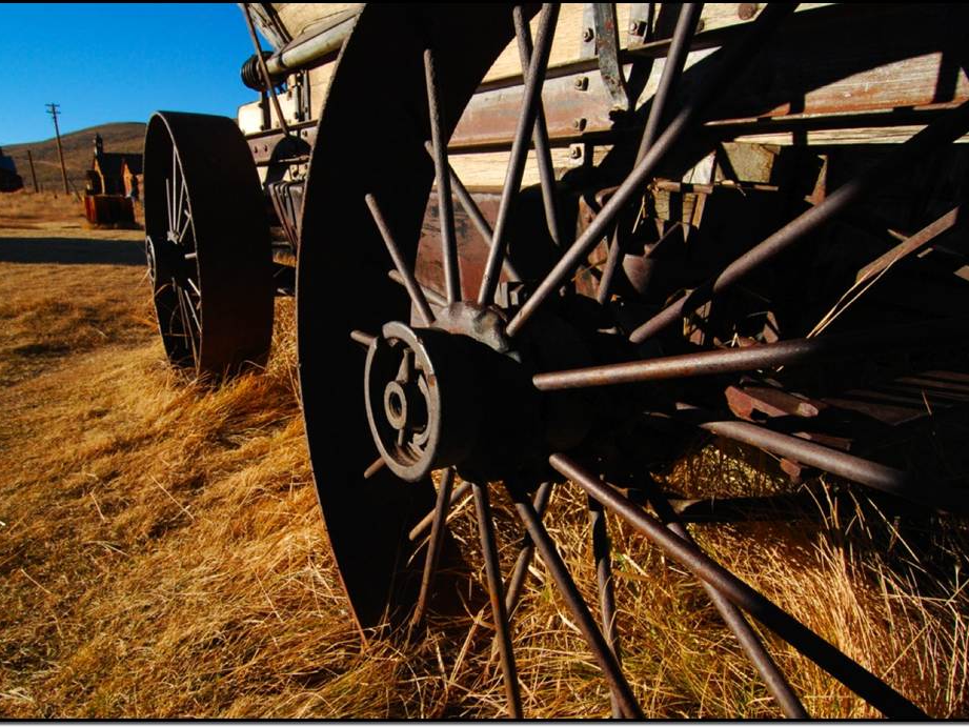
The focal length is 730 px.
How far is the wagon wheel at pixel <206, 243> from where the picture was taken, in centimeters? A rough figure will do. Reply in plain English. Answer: The wagon wheel at pixel <206, 243> lies at roughly 307 centimeters from the camera.
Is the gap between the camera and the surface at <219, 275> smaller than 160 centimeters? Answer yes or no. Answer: No.
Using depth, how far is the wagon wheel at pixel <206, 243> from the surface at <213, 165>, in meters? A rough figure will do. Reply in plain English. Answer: As the crow flies, the wagon wheel at pixel <206, 243> to the surface at <213, 165> is 0.36 meters.
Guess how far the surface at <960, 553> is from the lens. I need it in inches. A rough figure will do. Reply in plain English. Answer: The camera sees the surface at <960, 553> at a depth of 79 inches.
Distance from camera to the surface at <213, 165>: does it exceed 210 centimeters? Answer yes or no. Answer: Yes.
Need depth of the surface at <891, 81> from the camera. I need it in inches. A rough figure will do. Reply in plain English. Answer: The surface at <891, 81> has a depth from the camera of 69 inches.
